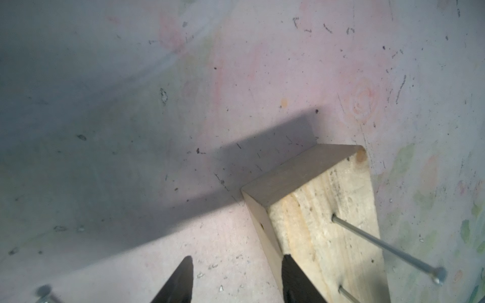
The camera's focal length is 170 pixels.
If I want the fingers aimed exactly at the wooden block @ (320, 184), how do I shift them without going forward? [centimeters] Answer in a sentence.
For the TCP to aim directly at the wooden block @ (320, 184), the required in-plane correction is 4.9cm right and 3.2cm up.
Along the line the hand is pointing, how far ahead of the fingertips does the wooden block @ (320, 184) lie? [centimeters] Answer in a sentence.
The fingertips would come level with the wooden block @ (320, 184) after a forward move of 2.1cm.
